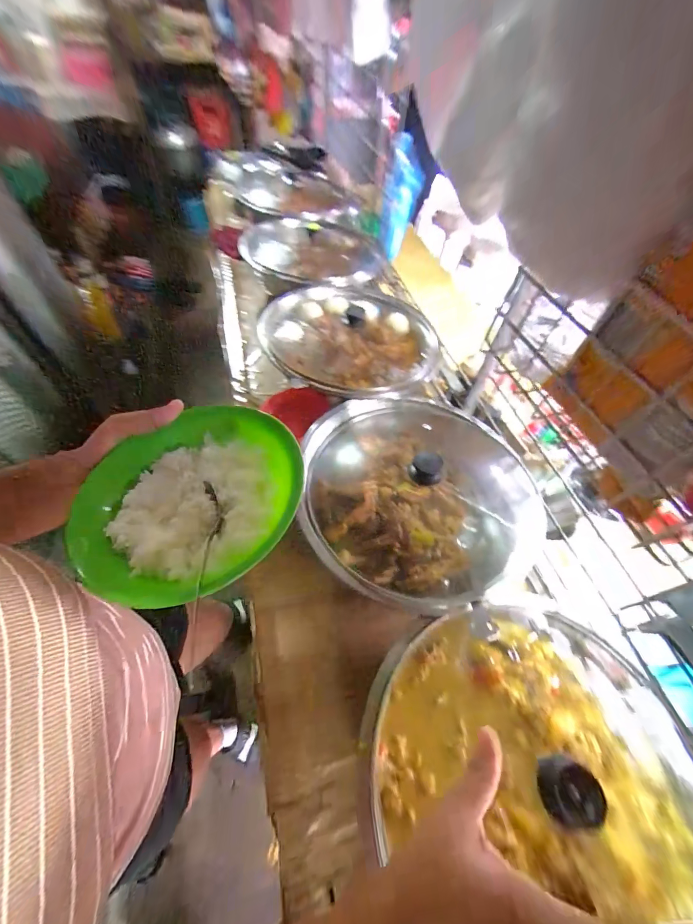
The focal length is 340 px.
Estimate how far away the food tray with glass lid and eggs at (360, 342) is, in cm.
63.8
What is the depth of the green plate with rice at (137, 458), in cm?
26.8
